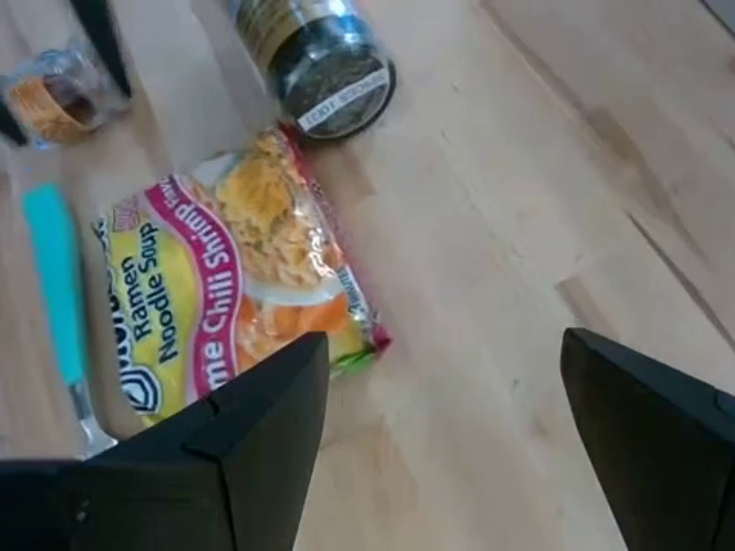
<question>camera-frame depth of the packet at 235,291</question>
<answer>about 192 millimeters</answer>
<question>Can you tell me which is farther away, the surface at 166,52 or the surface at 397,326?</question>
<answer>the surface at 166,52</answer>
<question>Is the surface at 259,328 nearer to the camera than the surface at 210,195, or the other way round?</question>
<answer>the surface at 259,328</answer>
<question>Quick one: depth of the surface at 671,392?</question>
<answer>about 71 millimeters</answer>
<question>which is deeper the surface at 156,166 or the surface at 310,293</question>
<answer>the surface at 156,166</answer>
